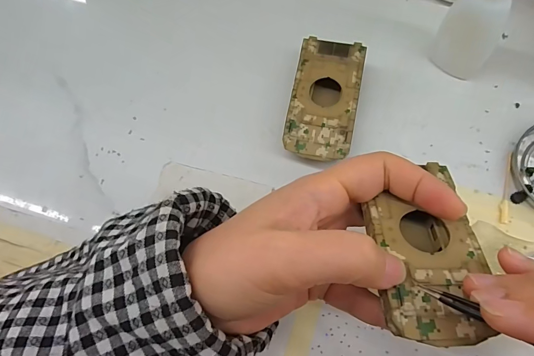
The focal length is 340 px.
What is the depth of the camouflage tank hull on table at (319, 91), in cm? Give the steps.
Edge pixels: (333, 41), (314, 160)
Real span ≈ 9.4 cm
Span in pixels = √((333 − 314)² + (160 − 41)²) = 121 px
Distance = focal length × real span ÷ span in pixels = 340 × 9.4 ÷ 121 = 26.4 cm
